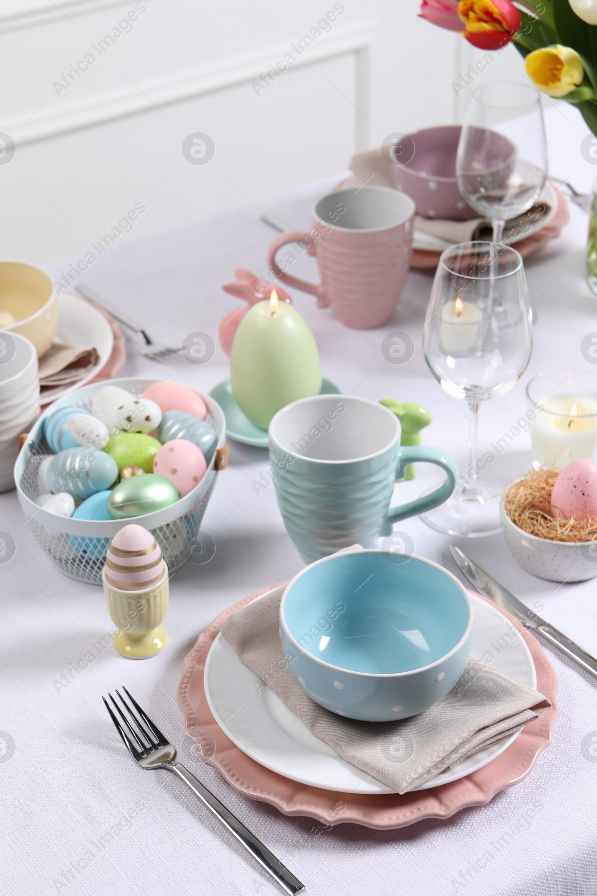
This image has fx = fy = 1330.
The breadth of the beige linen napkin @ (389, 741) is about 0.108 meters.
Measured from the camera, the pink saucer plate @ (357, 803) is 0.904 meters away.
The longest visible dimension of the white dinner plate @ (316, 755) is 0.229 meters.
